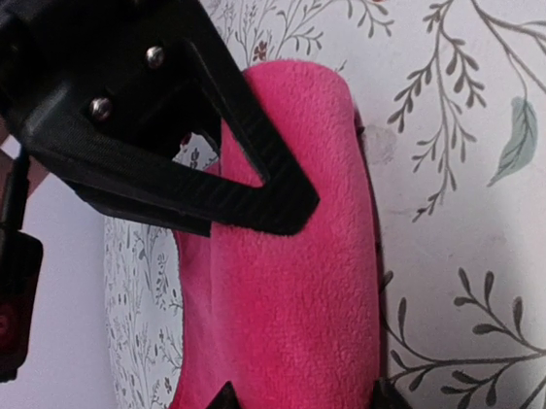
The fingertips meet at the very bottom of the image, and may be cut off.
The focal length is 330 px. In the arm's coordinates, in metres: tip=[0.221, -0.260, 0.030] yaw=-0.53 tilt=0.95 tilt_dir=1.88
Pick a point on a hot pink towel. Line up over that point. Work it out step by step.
Hot pink towel: at (282, 320)
Spot straight below the gripper: (309, 396)
Offset right in the picture ≈ 0.005 m, ignoring height (the point only appears left of the landing spot because of the viewpoint)
Offset up in the picture ≈ 0.026 m
Picture right, in the arm's axes = (cos(yaw), sin(yaw)) = (cos(-0.53), sin(-0.53)) = (0.863, -0.506)
Picture up, in the arm's axes = (-sin(yaw), cos(yaw)) = (0.506, 0.863)
Move = offset right × picture right + offset up × picture up = 0.005 × (0.863, -0.506) + 0.026 × (0.506, 0.863) = (0.017, 0.020) m
Goal = tip + move = (0.221, -0.260) + (0.017, 0.020) = (0.238, -0.240) m
Length of the move = √(0.017² + 0.020²) = 0.026 m
Lined up before the move (within 0.02 m)? 0.026 ≥ 0.02, so no
